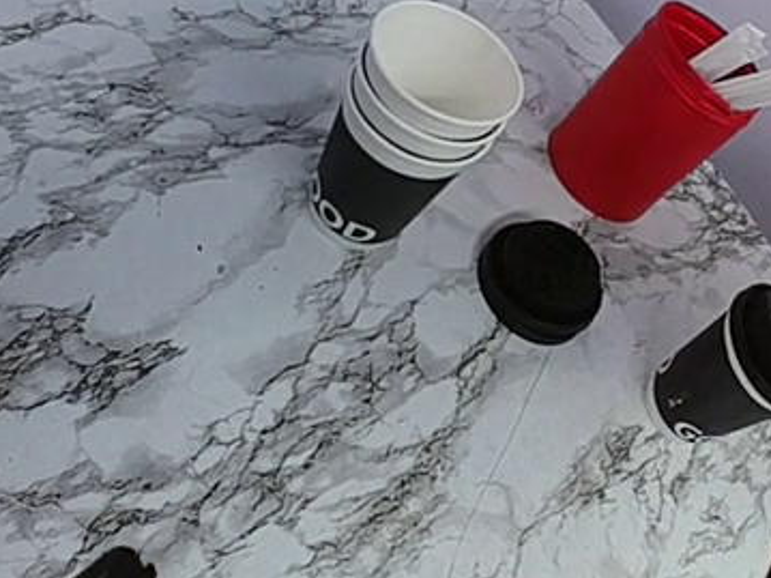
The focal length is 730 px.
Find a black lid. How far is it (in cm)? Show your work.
Location: (535, 271)
Opposite edges: (495, 234), (586, 325)
Span in pixels = sqrt((586 - 495)^2 + (325 - 234)^2) = 129 px
Real span ≈ 8.6 cm
Depth = focal length * real span / span in pixels = 730 * 8.6 / 129 = 48.7 cm
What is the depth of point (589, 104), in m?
0.56
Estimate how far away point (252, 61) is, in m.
0.50
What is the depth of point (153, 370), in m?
0.35
